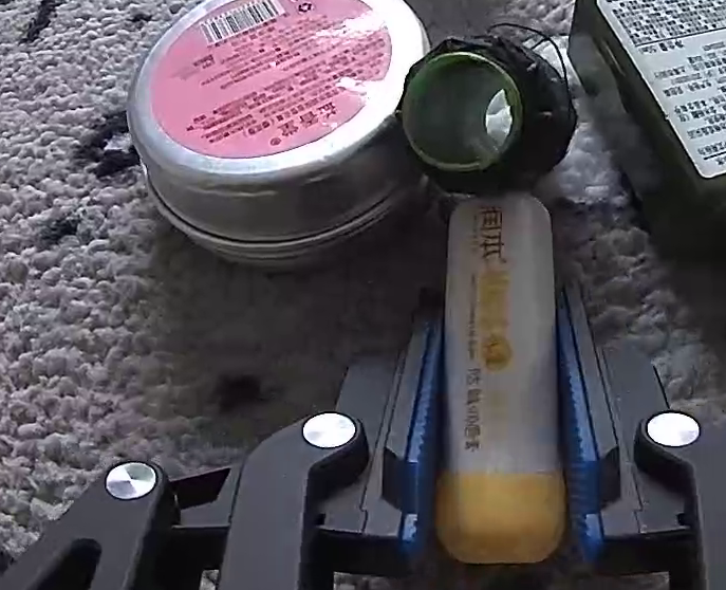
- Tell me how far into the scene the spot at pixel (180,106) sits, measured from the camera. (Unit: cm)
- 12.4 centimeters
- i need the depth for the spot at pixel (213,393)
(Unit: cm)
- 12.5 centimeters
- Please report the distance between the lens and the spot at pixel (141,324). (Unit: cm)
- 13.4 centimeters
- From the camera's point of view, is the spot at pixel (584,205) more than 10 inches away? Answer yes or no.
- No
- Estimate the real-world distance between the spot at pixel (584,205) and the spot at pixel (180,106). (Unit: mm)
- 86 millimeters
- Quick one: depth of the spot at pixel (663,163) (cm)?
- 11.1 centimeters
